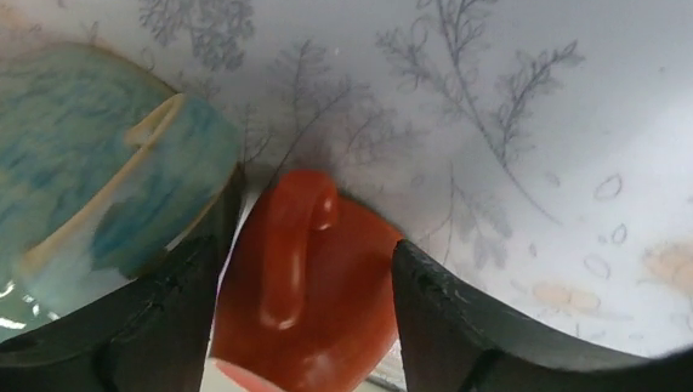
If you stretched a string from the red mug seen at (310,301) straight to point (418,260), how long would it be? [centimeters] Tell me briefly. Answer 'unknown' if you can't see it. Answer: The 3D distance between the red mug seen at (310,301) and point (418,260) comes to 3.7cm.
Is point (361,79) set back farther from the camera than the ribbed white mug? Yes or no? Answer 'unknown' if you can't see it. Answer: unknown
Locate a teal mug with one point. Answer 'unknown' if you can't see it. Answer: (24,210)
